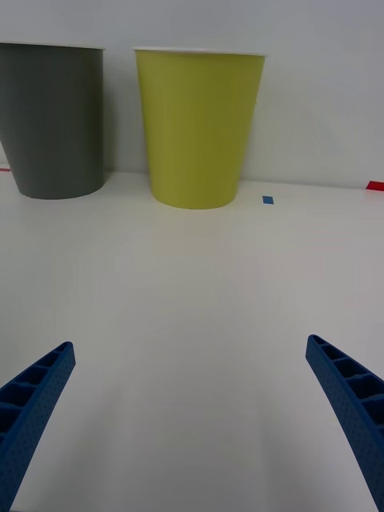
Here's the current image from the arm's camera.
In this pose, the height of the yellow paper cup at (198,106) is 8.9 in.
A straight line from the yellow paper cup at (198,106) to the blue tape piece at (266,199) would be 9.0 in long.
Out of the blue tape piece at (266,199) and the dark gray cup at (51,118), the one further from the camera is the blue tape piece.
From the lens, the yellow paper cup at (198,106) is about 17.5 in away.
